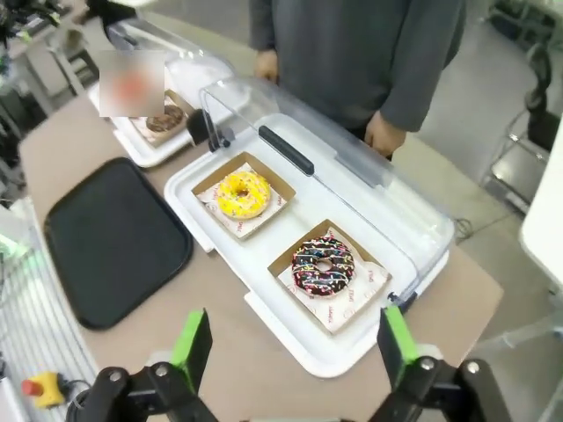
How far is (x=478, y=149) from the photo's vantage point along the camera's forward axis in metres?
1.62

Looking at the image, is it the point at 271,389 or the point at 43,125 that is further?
the point at 43,125

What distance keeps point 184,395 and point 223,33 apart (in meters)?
3.13

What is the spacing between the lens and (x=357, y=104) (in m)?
0.63

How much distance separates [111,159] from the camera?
25.43 inches

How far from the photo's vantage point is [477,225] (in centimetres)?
134.7

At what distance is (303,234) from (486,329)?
109.1 cm

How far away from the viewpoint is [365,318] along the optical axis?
0.44 m

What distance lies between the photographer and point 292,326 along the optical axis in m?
0.44

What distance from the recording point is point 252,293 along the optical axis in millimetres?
455

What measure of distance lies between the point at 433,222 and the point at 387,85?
1.171 ft

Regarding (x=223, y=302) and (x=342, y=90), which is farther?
(x=342, y=90)

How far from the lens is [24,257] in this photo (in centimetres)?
70.1

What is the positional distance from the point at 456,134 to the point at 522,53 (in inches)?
77.36

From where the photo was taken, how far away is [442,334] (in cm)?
41.9

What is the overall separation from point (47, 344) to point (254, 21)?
963 millimetres

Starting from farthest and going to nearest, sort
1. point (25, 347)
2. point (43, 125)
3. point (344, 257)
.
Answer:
point (43, 125), point (25, 347), point (344, 257)

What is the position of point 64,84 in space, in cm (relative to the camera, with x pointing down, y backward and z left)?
(-129.6, -238.3, 211.7)

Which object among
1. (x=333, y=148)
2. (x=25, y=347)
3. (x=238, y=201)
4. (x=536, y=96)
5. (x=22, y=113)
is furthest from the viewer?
(x=22, y=113)

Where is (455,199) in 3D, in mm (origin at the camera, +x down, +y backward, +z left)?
(-94, -1444, -878)

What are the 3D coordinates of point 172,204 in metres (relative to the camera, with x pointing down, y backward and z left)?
(-0.024, -0.549, 0.196)

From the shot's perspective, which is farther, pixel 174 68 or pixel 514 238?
pixel 514 238

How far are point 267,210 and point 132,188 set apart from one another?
295 mm
